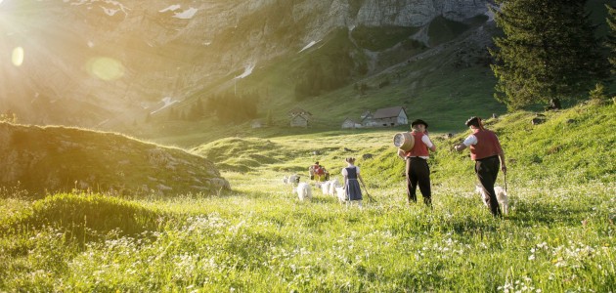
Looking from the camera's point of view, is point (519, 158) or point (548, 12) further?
point (548, 12)

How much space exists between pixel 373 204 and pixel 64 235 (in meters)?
10.2

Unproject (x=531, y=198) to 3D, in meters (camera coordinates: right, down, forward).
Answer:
(7.84, 1.84, 12.17)

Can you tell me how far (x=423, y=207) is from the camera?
10062 millimetres

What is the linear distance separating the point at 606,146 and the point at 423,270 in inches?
832

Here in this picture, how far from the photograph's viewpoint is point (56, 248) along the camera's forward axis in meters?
6.88

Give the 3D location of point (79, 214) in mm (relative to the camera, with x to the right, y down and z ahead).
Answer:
(-5869, 1747, 8914)

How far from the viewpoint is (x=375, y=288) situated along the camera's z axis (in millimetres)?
5141

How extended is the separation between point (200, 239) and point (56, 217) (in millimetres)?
4165

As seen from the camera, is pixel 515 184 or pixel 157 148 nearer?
pixel 515 184

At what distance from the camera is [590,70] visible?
40.3 m

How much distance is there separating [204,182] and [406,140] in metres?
16.7

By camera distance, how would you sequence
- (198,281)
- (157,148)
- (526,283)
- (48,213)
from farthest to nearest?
(157,148), (48,213), (198,281), (526,283)

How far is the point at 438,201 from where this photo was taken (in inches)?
473

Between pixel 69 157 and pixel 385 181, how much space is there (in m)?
23.3

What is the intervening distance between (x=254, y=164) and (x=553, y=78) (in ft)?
147

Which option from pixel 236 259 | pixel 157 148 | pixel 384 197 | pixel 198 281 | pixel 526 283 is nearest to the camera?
pixel 526 283

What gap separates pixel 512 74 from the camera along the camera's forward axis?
147ft

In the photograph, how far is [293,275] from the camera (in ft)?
18.9

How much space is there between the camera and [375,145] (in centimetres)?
7562

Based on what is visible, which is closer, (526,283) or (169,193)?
(526,283)

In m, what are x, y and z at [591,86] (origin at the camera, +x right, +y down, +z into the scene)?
(33.59, -7.14, 41.16)

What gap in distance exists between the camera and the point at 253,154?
2645 inches
